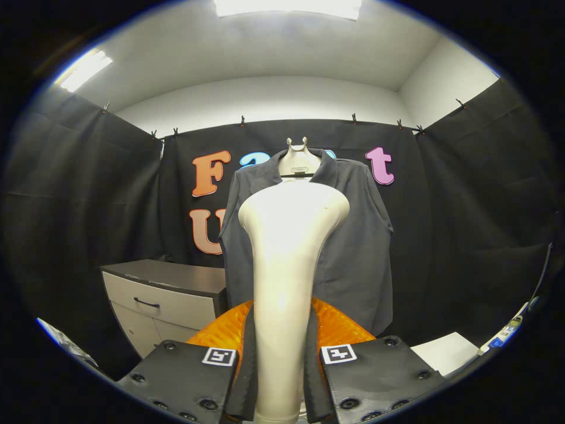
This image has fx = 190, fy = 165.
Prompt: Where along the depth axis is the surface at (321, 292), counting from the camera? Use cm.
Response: 42.5 cm

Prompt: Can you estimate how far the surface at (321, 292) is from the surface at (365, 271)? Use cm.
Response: 12.4 cm

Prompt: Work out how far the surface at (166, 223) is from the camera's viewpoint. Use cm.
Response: 119.0 cm

